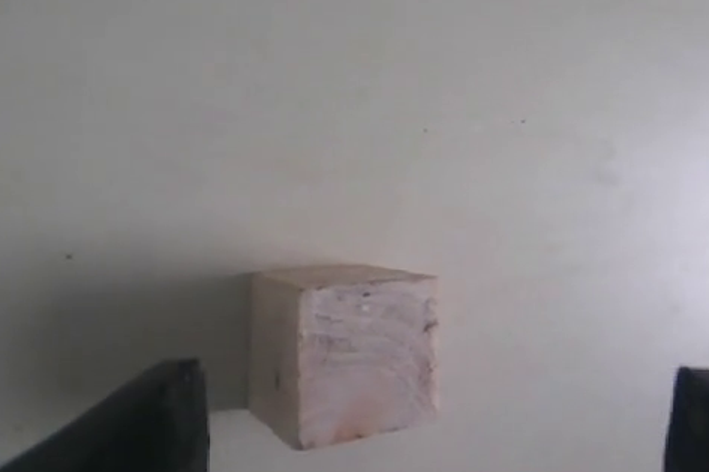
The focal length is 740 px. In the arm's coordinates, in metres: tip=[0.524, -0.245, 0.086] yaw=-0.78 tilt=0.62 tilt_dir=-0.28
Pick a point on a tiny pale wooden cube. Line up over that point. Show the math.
Tiny pale wooden cube: pixel (344, 333)
Spot straight below the gripper: (292, 333)
Offset right in the picture ≈ 0.012 m
Offset up in the picture ≈ -0.001 m
Picture right, in the arm's axes = (cos(yaw), sin(yaw)) = (cos(-0.78), sin(-0.78)) = (0.711, -0.703)
Picture up, in the arm's axes = (-sin(yaw), cos(yaw)) = (0.703, 0.711)
Move = offset right * picture right + offset up * picture up = 0.012 * (0.711, -0.703) + (-0.001) * (0.703, 0.711) = (0.008, -0.009) m
Target = tip + move = (0.524, -0.245) + (0.008, -0.009) = (0.532, -0.254) m
Length of the move = sqrt(0.008^2 + (-0.009)^2) = 0.012 m
Lined up before moving (within 0.02 m)? 0.012 < 0.02, so yes
